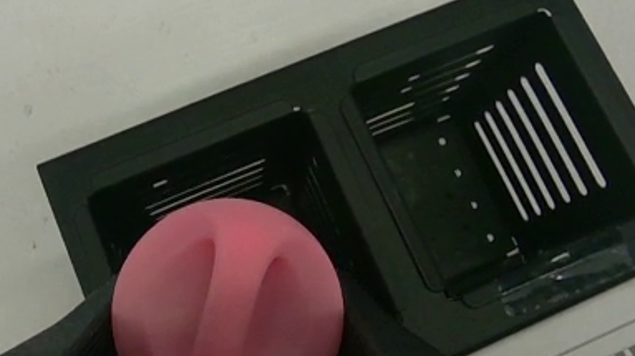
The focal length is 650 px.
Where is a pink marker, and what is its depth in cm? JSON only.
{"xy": [227, 315], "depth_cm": 10.3}
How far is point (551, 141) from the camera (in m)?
0.24
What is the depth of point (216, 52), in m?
0.35
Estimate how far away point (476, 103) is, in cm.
28.6
